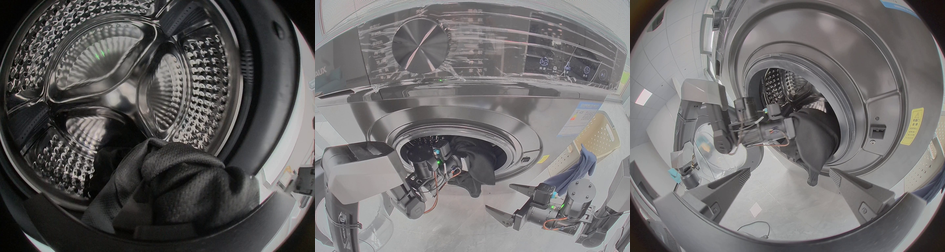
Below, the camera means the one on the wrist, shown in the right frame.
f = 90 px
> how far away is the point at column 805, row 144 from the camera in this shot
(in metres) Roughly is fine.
0.17 metres
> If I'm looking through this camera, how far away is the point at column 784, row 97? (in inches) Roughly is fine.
22 inches
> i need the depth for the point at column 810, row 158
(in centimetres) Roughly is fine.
17 centimetres
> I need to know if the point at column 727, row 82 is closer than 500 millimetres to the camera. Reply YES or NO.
YES
